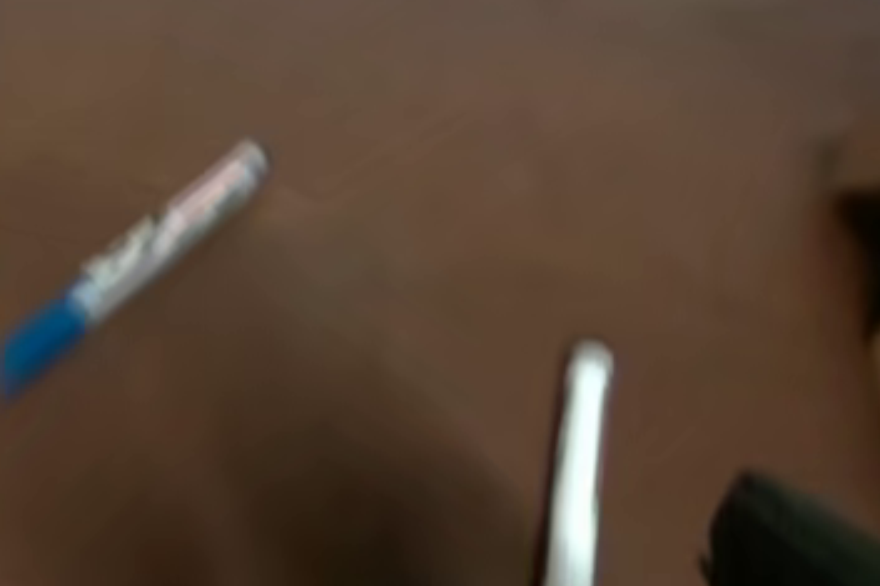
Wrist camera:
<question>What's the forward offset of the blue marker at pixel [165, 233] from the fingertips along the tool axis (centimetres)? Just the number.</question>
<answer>21.3</answer>
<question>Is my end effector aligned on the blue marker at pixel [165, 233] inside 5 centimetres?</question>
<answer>no</answer>
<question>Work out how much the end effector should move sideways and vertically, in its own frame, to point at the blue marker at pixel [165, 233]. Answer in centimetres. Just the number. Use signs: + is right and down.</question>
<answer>[-6.5, 7.0]</answer>
